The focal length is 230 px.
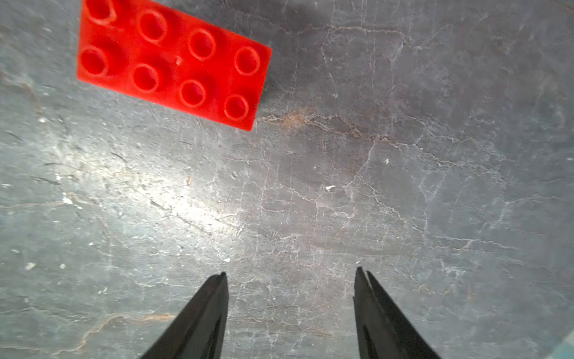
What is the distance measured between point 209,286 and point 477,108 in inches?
8.41

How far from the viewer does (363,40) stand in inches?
5.60

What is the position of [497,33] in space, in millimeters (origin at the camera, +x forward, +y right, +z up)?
(154, 150, 97)

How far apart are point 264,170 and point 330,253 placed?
0.089 meters

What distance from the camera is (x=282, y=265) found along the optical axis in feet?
0.623

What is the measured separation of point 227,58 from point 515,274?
32.8cm

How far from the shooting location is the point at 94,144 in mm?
139

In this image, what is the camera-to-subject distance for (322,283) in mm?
202

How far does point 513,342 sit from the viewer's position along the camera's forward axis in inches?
10.80

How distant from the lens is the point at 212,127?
0.146m

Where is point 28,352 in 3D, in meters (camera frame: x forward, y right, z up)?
(0.180, -0.197, -0.122)

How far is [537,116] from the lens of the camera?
0.182 meters

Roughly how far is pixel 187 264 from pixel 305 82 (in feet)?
0.499

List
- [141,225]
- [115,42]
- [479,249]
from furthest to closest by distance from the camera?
[479,249], [141,225], [115,42]

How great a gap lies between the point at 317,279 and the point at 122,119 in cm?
18.2

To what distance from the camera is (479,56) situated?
0.517 feet

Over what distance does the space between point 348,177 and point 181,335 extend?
138mm

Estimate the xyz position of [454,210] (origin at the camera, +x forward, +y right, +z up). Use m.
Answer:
(0.198, 0.146, -0.025)

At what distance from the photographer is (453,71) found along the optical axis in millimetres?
158

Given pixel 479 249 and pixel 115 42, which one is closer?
pixel 115 42

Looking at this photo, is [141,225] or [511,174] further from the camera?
[511,174]

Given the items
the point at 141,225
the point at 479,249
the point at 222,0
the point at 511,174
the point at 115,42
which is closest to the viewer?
the point at 115,42

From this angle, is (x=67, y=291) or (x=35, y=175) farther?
(x=67, y=291)
